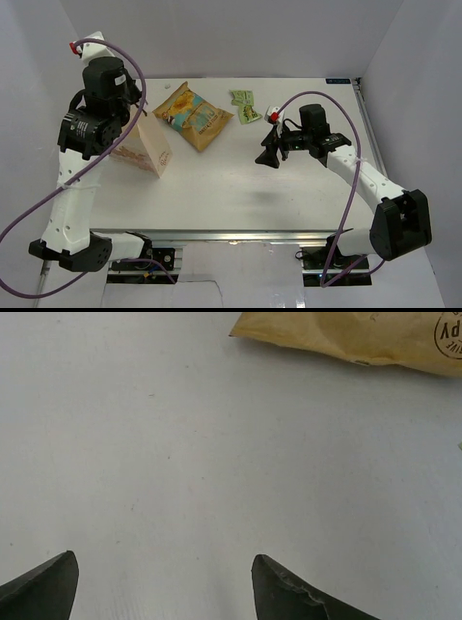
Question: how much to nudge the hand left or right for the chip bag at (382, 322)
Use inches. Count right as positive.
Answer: 6.5

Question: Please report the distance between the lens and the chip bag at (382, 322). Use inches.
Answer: 11.7

